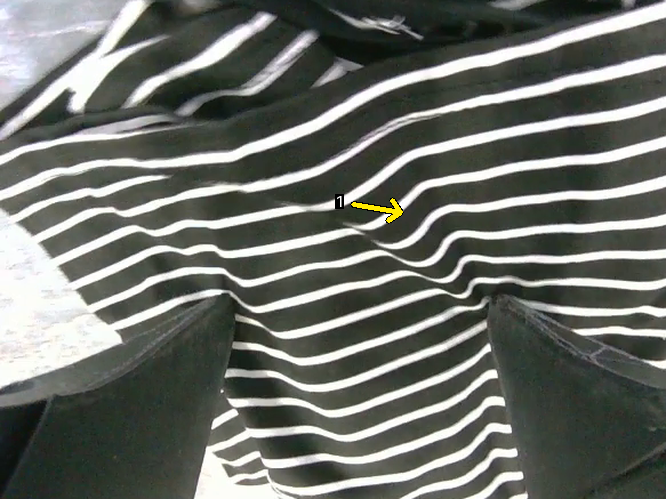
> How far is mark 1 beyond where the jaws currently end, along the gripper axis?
0.3 inches.
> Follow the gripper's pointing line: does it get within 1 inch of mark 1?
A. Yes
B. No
B
